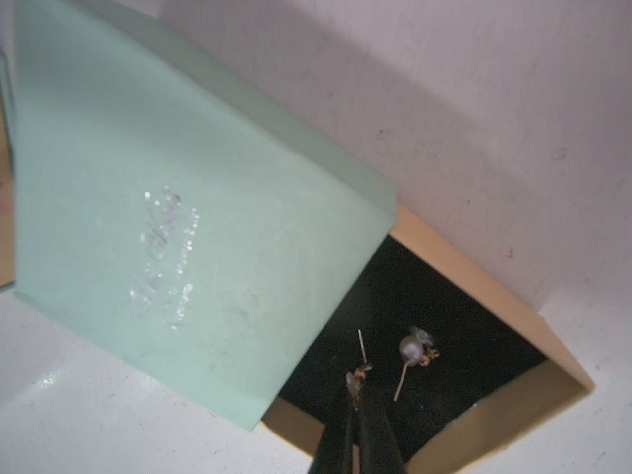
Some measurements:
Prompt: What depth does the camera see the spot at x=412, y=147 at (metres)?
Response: roughly 0.086 m

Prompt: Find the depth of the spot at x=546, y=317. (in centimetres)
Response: roughly 9.6 cm

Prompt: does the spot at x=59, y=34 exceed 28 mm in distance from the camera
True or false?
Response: true

